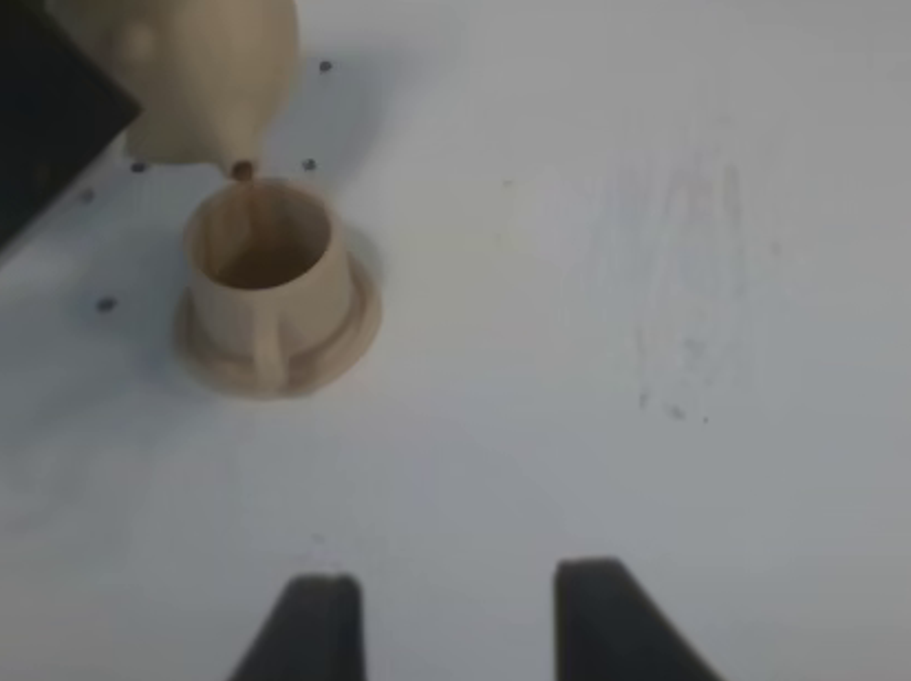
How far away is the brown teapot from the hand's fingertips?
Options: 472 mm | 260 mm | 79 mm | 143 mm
260 mm
